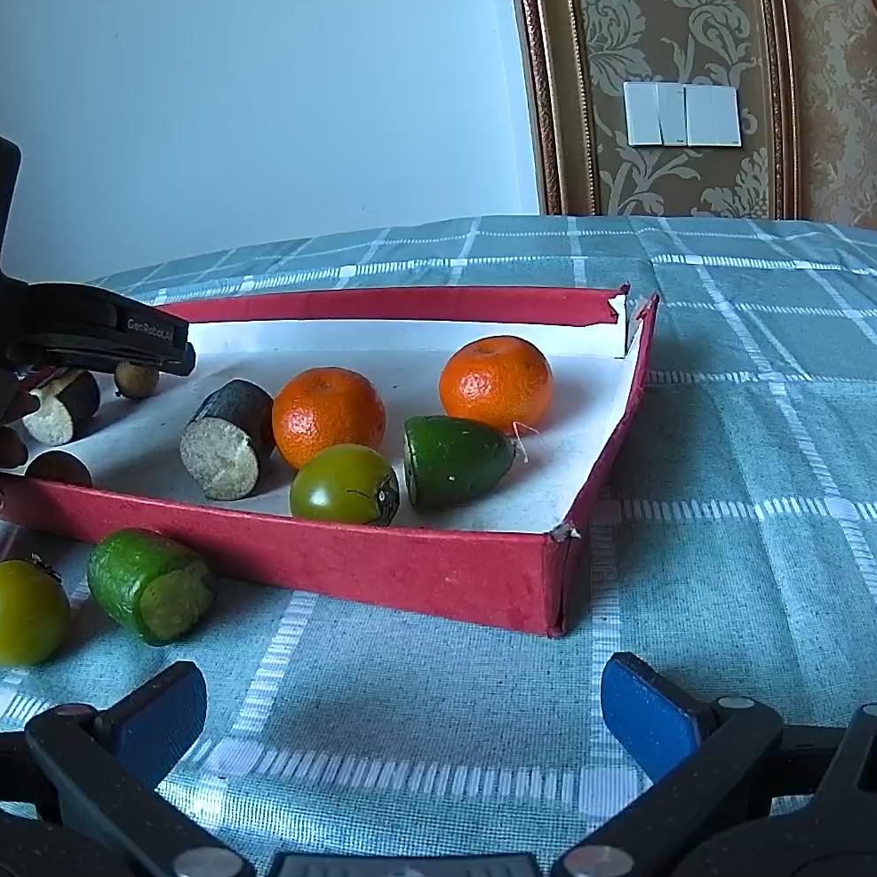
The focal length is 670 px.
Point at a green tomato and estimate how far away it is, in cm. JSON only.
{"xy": [346, 485], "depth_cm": 20.4}
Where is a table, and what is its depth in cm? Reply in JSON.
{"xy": [813, 469], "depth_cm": 22.0}
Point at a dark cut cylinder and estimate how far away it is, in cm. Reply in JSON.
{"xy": [227, 441], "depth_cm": 24.5}
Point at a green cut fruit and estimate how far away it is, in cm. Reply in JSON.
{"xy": [150, 585], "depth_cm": 17.9}
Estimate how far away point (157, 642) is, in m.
0.190
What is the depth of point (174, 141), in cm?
78.5
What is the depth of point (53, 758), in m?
0.073
